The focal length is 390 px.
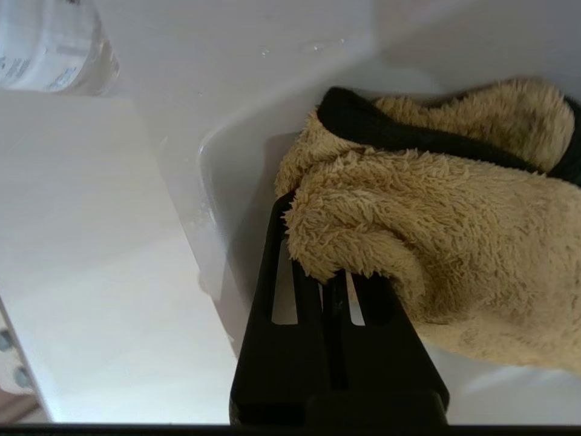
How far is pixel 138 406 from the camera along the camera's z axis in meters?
0.25

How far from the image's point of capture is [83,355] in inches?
10.76

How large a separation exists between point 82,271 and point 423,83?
0.796ft

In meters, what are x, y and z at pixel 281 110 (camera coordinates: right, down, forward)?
(-0.004, -0.038, 0.141)

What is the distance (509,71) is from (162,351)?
0.23m

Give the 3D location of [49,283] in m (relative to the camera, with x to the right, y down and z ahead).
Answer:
(-0.177, 0.048, 0.280)

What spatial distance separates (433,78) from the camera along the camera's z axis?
0.13 meters

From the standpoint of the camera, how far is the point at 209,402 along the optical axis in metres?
0.23

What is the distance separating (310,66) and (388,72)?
0.03 metres

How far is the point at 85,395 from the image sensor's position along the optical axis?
0.28 m

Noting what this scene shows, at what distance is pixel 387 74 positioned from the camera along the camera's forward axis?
0.13 metres

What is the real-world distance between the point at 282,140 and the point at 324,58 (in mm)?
33

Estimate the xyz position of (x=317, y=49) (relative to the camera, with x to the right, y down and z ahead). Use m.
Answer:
(0.008, -0.054, 0.129)

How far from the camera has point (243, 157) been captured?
0.495 ft

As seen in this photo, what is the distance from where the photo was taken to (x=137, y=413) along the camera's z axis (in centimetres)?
25.5

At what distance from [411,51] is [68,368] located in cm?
30.4

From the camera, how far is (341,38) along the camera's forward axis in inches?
4.93

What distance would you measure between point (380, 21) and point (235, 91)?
0.05 meters
